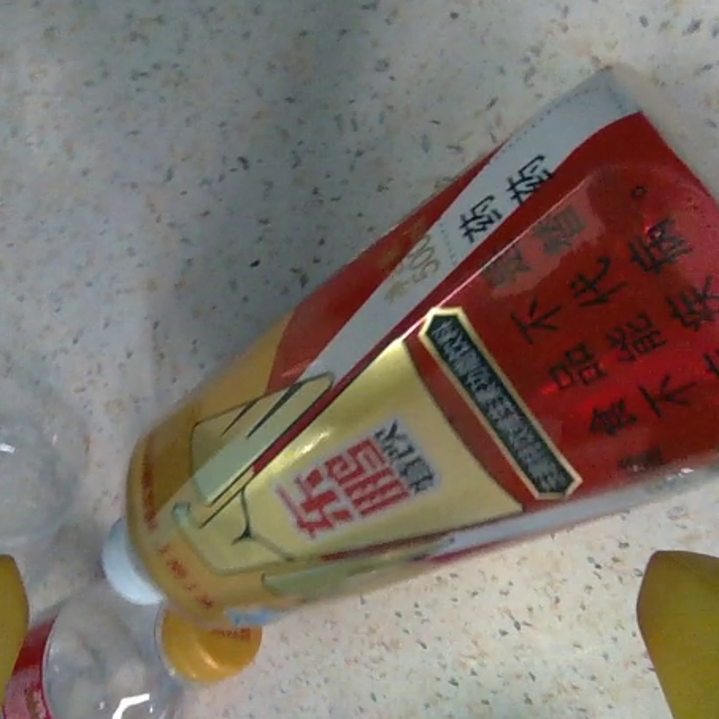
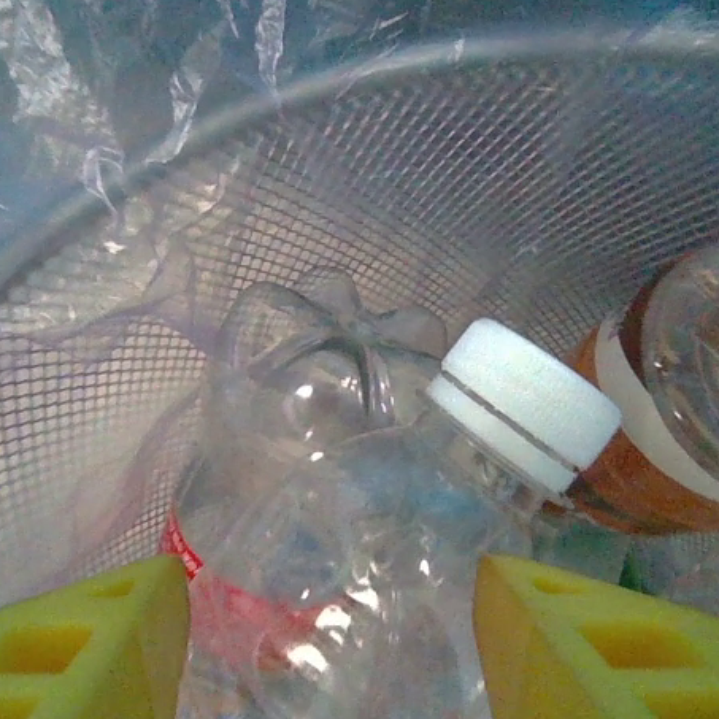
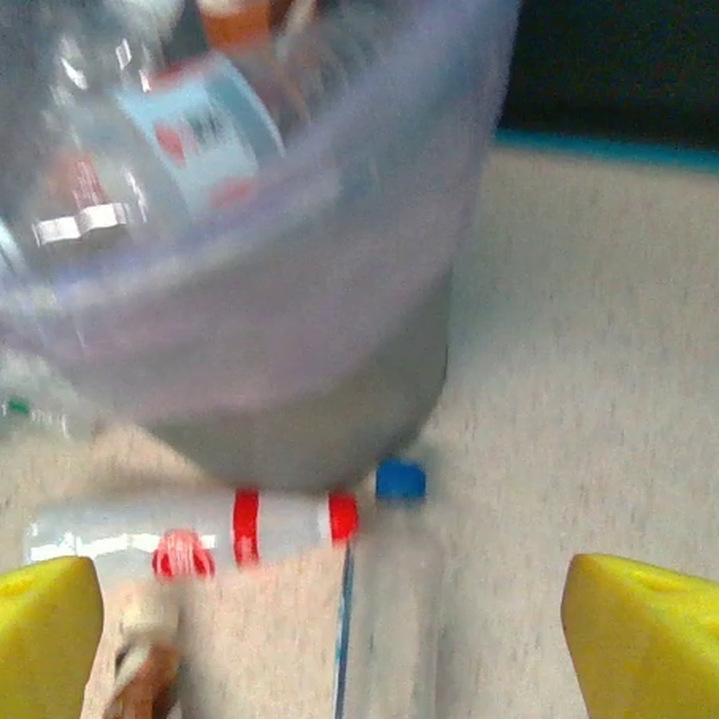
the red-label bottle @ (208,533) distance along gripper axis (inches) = 8.5
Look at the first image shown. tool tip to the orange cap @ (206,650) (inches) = 4.5
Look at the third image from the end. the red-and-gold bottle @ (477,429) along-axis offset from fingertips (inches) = 0.7
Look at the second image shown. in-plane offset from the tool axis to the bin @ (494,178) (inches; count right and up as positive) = +1.5, +1.8
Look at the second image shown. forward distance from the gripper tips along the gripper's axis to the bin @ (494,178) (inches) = 3.1
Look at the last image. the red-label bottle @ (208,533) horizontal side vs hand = left
